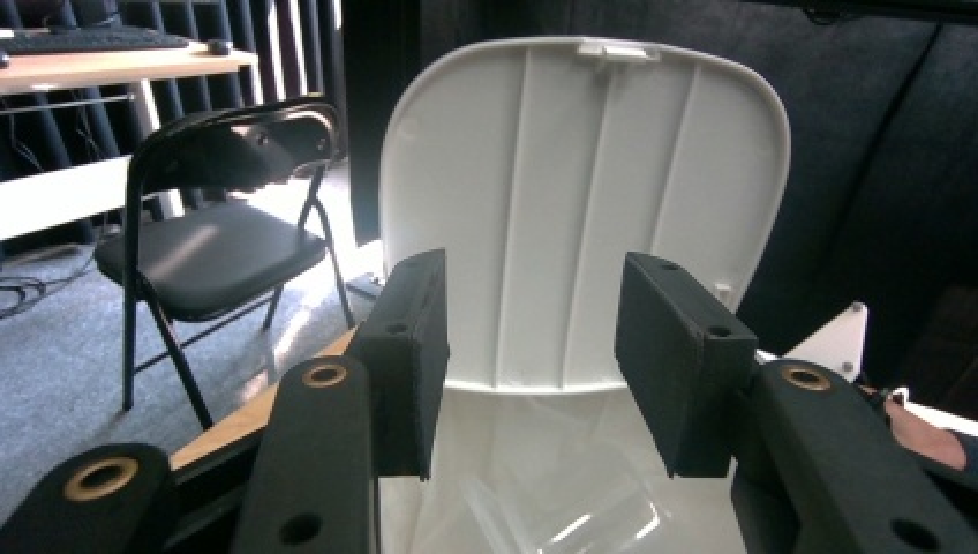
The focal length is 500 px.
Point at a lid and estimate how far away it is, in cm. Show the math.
Pixel: (582, 151)
Edge pixels: (381, 214), (776, 214)
Span in the image = 776 - 381 = 395 px
Actual span: about 16.9 cm
Depth = focal length * actual span / span in the image = 500 * 16.9 / 395 = 21.4 cm
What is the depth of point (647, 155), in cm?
20.0
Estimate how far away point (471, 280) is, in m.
0.21
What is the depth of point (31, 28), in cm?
139.8
